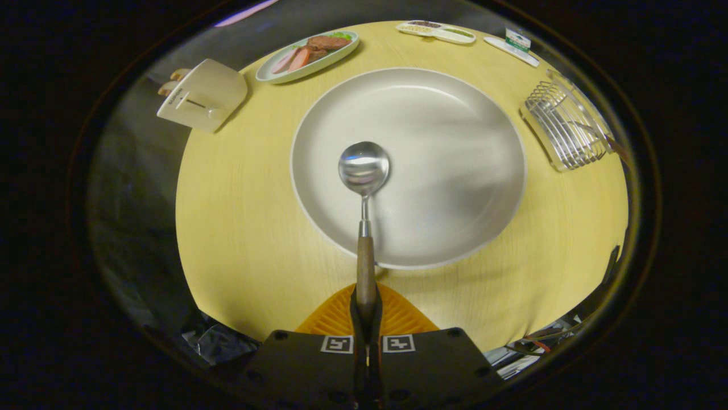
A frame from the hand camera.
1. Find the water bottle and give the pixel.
not found
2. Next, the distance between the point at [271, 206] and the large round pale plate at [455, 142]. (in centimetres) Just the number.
21.0
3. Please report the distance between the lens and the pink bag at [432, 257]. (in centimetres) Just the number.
not in the image
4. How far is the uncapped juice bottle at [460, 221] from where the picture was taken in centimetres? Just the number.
not in view
